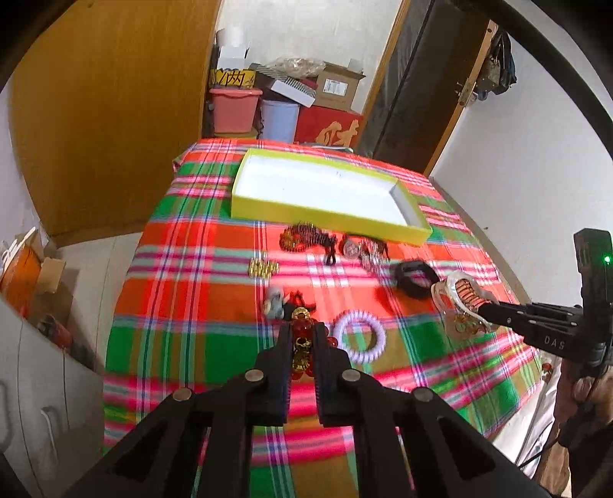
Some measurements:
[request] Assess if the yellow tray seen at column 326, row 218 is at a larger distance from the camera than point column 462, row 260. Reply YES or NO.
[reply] NO
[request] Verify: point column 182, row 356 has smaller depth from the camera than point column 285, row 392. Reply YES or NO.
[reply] NO
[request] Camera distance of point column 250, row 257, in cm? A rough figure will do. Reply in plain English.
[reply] Depth: 24 cm.
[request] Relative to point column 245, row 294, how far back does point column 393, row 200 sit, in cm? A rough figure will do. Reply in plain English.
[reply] 19 cm more distance.
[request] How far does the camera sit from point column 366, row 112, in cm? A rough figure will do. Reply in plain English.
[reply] The camera is 124 cm from point column 366, row 112.
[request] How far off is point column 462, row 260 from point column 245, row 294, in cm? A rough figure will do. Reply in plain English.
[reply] I get 35 cm.
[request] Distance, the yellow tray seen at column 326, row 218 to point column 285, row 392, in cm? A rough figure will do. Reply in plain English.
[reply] 24 cm or so.
